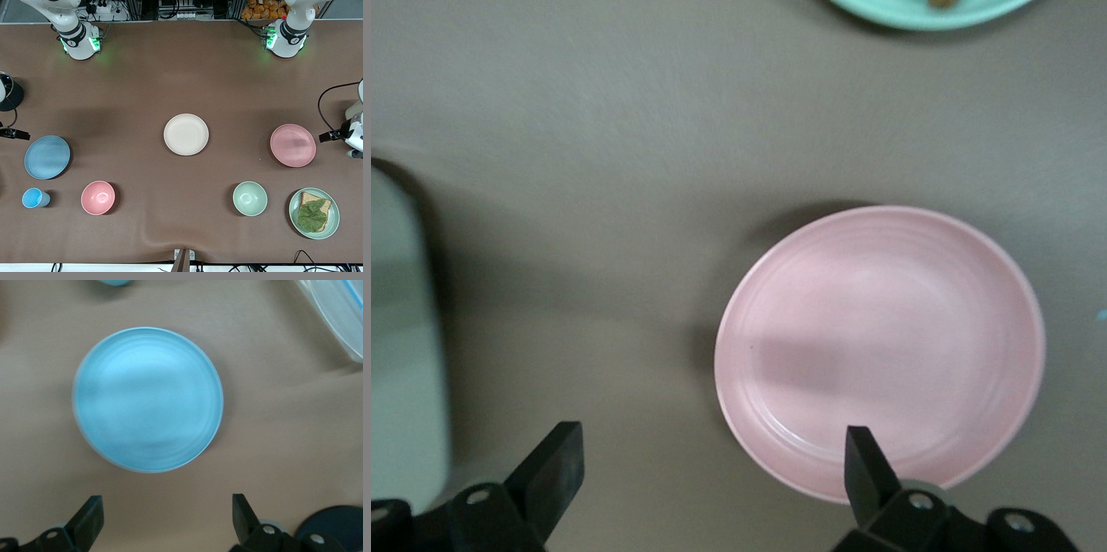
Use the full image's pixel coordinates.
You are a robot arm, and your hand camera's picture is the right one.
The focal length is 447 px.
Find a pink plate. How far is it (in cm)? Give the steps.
Pixel: (883, 351)
Opposite edges: (714, 376), (1043, 326)
Apparent size = sqrt((1043 - 714)^2 + (376 - 326)^2) = 333 px
True size ≈ 20.9 cm
Depth = focal length * true size / apparent size = 447 * 20.9 / 333 = 28.1 cm
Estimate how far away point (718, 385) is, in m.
0.284
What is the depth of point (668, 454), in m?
0.317
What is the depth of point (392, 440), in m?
0.252
